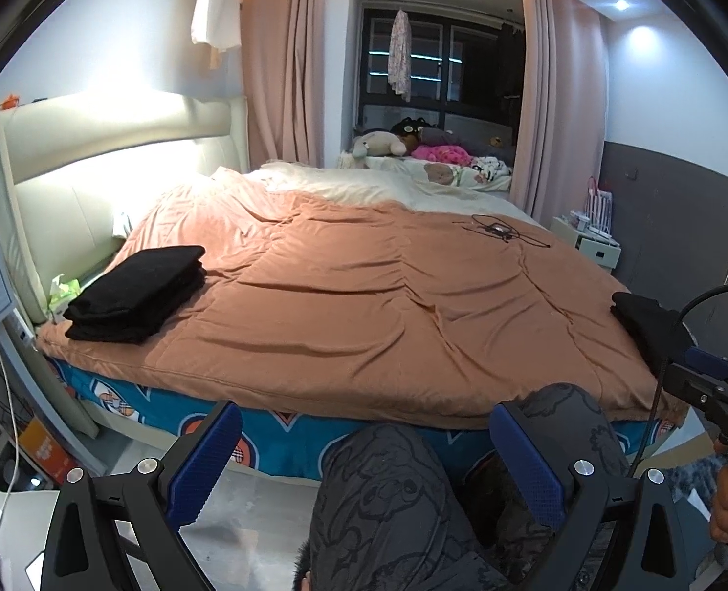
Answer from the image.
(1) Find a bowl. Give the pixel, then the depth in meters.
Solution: I don't see a bowl.
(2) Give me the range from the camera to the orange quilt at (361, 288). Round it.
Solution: Seen from the camera, the orange quilt at (361, 288) lies at a depth of 0.6 meters.
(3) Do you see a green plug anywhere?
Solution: nope
